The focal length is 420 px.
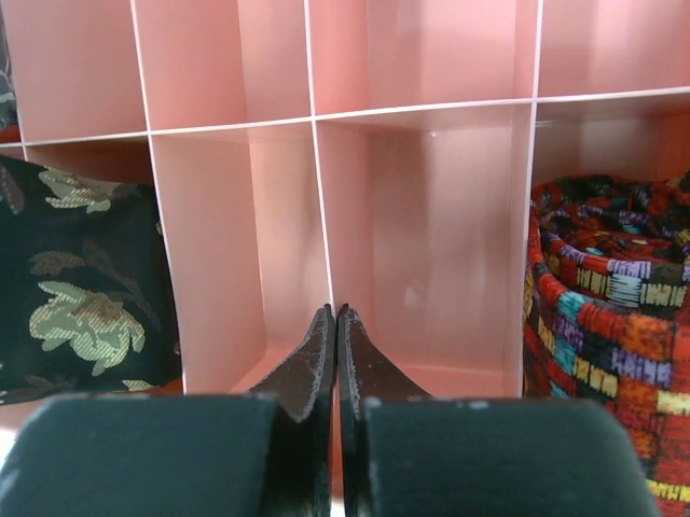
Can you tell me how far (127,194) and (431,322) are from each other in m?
0.151

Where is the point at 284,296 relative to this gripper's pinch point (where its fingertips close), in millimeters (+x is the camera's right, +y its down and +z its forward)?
(-31, 0, 86)

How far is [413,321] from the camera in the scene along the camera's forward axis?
8.36 inches

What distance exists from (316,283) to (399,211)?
0.061m

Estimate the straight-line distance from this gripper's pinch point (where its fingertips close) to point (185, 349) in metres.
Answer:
0.074

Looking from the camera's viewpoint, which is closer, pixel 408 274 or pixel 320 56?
pixel 320 56

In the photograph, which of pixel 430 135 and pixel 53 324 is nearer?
pixel 53 324

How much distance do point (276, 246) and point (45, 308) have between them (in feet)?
0.364

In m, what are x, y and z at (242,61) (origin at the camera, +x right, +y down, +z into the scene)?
(-0.051, -0.100, 0.213)

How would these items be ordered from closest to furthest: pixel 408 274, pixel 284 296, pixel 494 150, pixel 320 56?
1. pixel 320 56
2. pixel 494 150
3. pixel 408 274
4. pixel 284 296

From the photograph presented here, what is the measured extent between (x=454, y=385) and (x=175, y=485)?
0.189m

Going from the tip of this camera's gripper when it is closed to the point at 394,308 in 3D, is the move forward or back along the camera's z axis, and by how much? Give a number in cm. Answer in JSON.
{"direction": "forward", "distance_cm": 6.5}

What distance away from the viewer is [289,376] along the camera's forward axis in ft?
0.285

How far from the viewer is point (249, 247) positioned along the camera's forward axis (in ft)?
0.741

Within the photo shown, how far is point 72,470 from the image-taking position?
3.1 centimetres

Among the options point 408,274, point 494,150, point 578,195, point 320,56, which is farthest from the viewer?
point 408,274

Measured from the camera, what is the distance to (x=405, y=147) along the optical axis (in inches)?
7.67

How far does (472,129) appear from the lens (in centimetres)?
18.3

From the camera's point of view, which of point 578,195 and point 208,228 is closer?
point 578,195

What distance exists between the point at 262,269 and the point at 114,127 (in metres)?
0.103

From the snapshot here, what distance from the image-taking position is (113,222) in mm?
169

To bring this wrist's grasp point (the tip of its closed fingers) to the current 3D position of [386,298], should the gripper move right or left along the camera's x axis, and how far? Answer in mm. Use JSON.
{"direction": "right", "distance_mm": 24}

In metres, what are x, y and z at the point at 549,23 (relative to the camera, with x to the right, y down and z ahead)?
(0.082, -0.094, 0.166)

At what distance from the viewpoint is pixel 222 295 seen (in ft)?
0.669

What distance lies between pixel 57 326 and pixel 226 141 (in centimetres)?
10.9

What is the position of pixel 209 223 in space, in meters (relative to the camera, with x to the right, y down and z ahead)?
(-0.061, -0.017, 0.194)

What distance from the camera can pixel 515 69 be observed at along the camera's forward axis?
0.163m
